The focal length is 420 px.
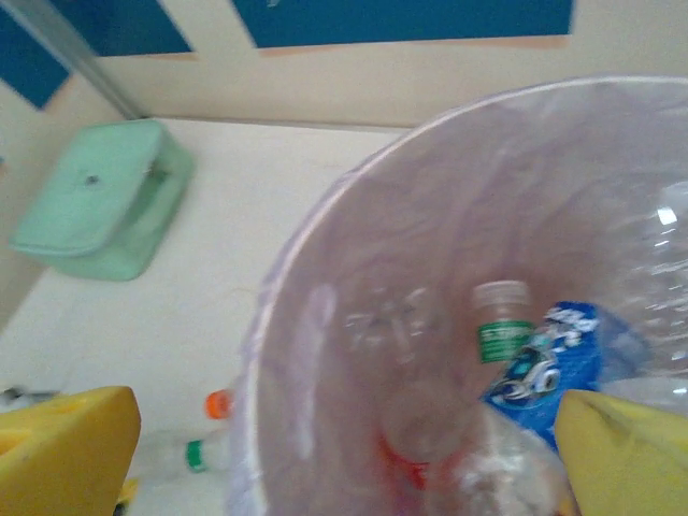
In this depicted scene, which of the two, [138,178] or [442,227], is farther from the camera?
[138,178]

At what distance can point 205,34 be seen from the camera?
2.068 feet

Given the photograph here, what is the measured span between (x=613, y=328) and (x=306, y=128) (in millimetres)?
570

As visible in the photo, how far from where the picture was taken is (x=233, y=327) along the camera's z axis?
1.816 ft

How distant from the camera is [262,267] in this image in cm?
58.5

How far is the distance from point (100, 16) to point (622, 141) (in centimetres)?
78.4

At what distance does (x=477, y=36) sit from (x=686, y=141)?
33.6cm

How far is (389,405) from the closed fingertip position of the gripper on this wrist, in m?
0.204

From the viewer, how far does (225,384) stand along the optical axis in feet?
1.698

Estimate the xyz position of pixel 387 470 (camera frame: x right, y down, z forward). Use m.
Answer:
(0.028, 0.133, 0.263)

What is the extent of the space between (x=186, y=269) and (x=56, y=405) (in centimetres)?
57.5

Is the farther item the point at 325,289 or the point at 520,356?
the point at 520,356

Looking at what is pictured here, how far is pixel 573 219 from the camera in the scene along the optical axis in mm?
267

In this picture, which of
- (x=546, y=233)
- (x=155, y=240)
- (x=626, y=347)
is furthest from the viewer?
(x=155, y=240)

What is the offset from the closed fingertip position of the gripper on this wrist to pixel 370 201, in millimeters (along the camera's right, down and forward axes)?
(13, -63, 124)

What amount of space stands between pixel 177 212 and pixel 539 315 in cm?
58.0

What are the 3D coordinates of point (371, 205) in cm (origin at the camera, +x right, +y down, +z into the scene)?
(1.5, -2.7, 22.0)

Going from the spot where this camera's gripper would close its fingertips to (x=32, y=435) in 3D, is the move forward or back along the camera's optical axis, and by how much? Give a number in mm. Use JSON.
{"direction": "back", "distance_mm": 25}

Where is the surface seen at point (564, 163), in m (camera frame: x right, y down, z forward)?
(0.126, -0.053, 0.237)

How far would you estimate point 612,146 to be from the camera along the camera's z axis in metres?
0.219

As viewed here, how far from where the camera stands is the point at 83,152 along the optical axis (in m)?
0.710

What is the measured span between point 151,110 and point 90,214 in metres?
0.358

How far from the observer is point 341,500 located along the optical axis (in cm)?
20.5

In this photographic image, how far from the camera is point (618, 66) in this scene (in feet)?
1.463

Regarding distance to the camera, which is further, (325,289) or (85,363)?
(85,363)

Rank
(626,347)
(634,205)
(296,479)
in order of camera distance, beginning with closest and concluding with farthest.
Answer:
(296,479)
(626,347)
(634,205)

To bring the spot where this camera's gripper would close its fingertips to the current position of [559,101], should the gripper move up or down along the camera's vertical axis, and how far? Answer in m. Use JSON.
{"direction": "up", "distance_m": 0.112}
